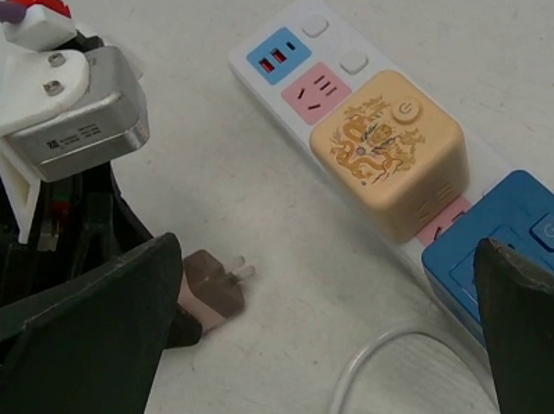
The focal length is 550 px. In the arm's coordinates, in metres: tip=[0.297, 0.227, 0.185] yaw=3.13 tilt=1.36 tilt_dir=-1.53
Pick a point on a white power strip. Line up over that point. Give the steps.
White power strip: pixel (307, 35)
Going straight down, the gripper lands at: (409, 356)
Offset right in the picture: about -0.054 m
Offset up in the picture: about 0.199 m
Picture right, in the arm's axes = (cos(yaw), sin(yaw)) = (cos(3.13), sin(3.13)) = (-1.000, 0.012)
Picture up, in the arm's axes = (-sin(yaw), cos(yaw)) = (-0.012, -1.000)
Move = offset right * picture right + offset up * picture up = -0.054 * (-1.000, 0.012) + 0.199 * (-0.012, -1.000) = (0.052, -0.200) m
Target = tip + move = (0.297, 0.227) + (0.052, -0.200) = (0.349, 0.027) m
Length of the move = sqrt(0.052^2 + (-0.200)^2) = 0.207 m
Lined up before the move (within 0.02 m)? 0.207 >= 0.02, so no
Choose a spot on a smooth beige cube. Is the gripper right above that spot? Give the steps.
Smooth beige cube: pixel (397, 151)
Going straight down, the gripper lands at: (409, 356)
Offset right in the picture: about 0.009 m (as if seen from straight overhead; perspective puts the point's pixel left of the landing spot)
Offset up in the picture: about 0.073 m
Picture right, in the arm's axes = (cos(yaw), sin(yaw)) = (cos(3.13), sin(3.13)) = (-1.000, 0.012)
Picture up, in the arm's axes = (-sin(yaw), cos(yaw)) = (-0.012, -1.000)
Move = offset right * picture right + offset up * picture up = 0.009 * (-1.000, 0.012) + 0.073 * (-0.012, -1.000) = (-0.010, -0.073) m
Target = tip + move = (0.297, 0.227) + (-0.010, -0.073) = (0.287, 0.154) m
Length of the move = sqrt((-0.010)^2 + (-0.073)^2) = 0.074 m
Lined up (within 0.02 m)? 0.074 >= 0.02, so no
